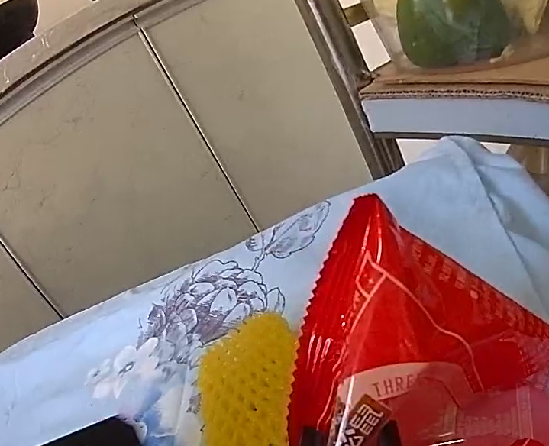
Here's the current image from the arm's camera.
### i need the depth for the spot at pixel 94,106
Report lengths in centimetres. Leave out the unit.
75.2

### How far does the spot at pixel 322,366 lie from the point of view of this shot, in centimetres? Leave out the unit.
10.4

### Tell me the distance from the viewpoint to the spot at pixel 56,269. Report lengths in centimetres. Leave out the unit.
75.0

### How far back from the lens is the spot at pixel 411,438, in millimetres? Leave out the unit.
98

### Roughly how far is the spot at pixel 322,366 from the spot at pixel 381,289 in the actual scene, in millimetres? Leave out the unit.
23

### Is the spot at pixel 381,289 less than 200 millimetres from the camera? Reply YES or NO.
YES

